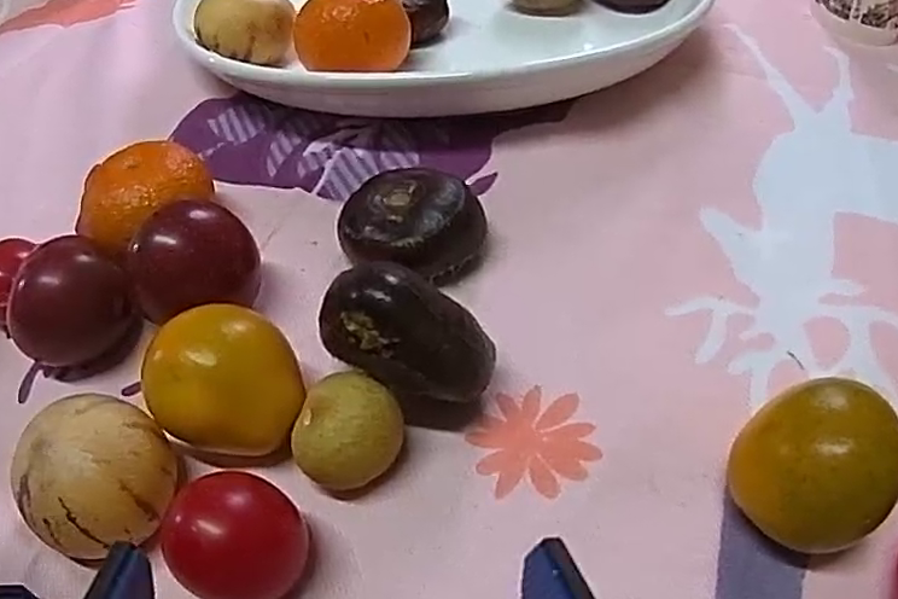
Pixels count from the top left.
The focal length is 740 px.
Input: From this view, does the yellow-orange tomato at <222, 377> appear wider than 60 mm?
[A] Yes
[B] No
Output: B
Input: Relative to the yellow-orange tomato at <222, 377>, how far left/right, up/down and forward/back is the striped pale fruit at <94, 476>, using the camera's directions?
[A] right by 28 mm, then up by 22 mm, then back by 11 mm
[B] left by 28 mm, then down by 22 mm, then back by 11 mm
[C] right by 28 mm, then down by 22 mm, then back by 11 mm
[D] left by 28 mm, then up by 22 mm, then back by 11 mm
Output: B
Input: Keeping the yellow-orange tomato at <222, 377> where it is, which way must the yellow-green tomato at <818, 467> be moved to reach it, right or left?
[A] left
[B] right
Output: A
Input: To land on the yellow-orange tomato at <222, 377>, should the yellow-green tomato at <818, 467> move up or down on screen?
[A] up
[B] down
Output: A
